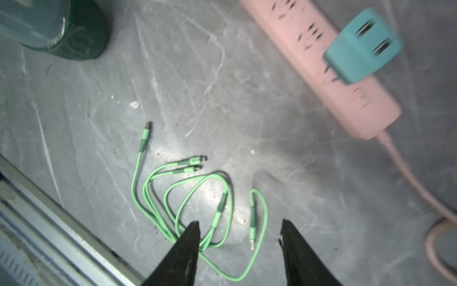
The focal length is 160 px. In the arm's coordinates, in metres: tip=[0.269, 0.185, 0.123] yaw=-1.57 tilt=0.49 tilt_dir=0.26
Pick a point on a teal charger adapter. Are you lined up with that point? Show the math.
Teal charger adapter: at (367, 44)
Going straight down, the gripper lands at: (248, 181)
Error right in the image: about 0.094 m
Error up in the image: about 0.119 m
Image right, in the arm's axes = (cos(yaw), sin(yaw)) = (cos(-1.57), sin(-1.57)) = (0.001, -1.000)
Image up, in the arm's axes = (-sin(yaw), cos(yaw)) = (1.000, 0.001)
Move = error right * image right + error up * image up = 0.094 * (0.001, -1.000) + 0.119 * (1.000, 0.001) = (0.119, -0.094) m
Target = tip + move = (0.269, 0.185) + (0.119, -0.094) = (0.388, 0.091) m
Length of the move = sqrt(0.119^2 + (-0.094)^2) = 0.152 m
Lined up (within 0.02 m)? 0.152 >= 0.02, so no
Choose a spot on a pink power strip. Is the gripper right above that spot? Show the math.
Pink power strip: at (364, 107)
Going straight down, the gripper lands at: (248, 181)
Error right in the image: about 0.118 m
Error up in the image: about 0.082 m
Image right, in the arm's axes = (cos(yaw), sin(yaw)) = (cos(-1.57), sin(-1.57)) = (0.001, -1.000)
Image up, in the arm's axes = (-sin(yaw), cos(yaw)) = (1.000, 0.001)
Move = error right * image right + error up * image up = 0.118 * (0.001, -1.000) + 0.082 * (1.000, 0.001) = (0.082, -0.118) m
Target = tip + move = (0.269, 0.185) + (0.082, -0.118) = (0.351, 0.067) m
Length of the move = sqrt(0.082^2 + (-0.118)^2) = 0.144 m
Lined up (within 0.02 m)? 0.144 >= 0.02, so no
